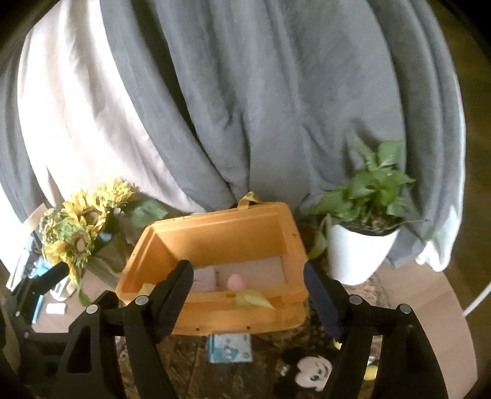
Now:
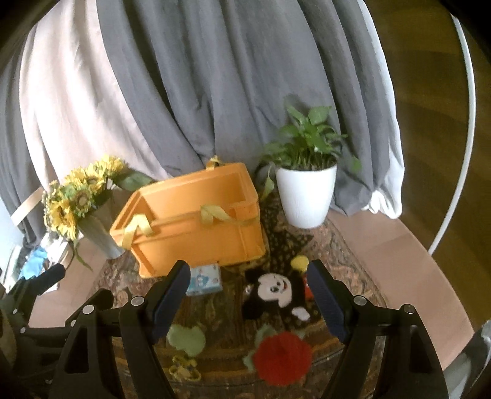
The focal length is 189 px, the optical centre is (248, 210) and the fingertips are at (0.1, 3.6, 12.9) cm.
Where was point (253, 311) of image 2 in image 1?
[286, 390]
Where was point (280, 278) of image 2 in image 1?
[322, 364]
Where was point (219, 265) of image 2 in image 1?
[250, 333]
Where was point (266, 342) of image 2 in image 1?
out of view
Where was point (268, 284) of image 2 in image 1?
[309, 373]
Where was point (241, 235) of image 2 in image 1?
[282, 312]
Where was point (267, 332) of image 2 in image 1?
out of view
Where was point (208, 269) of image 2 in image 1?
[238, 340]
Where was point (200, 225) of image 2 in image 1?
[233, 307]
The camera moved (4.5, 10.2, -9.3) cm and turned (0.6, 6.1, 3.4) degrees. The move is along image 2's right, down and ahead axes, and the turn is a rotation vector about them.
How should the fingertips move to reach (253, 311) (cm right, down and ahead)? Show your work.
Same point in image 1: (286, 390)
Lens distortion: too large to triangulate
Depth by eye ≈ 26.5 cm
Right of the camera ≈ 0.7 cm
Down from the camera ≈ 15.6 cm
From the fingertips = (right, down, depth) - fingertips = (0.7, 15.6, 26.5) - (0.1, 3.6, 12.9) = (0.6, 12.0, 13.6) cm
Would closing now pinch that exact spot? no
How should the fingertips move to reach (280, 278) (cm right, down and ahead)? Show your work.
Same point in image 1: (322, 364)
Lens distortion: too large to triangulate
Depth by eye ≈ 28.5 cm
Right of the camera ≈ 5.1 cm
Down from the camera ≈ 10.8 cm
From the fingertips = (right, down, depth) - fingertips = (5.1, 10.8, 28.5) - (0.1, 3.6, 12.9) = (5.0, 7.2, 15.6) cm
Would closing now pinch that exact spot? no
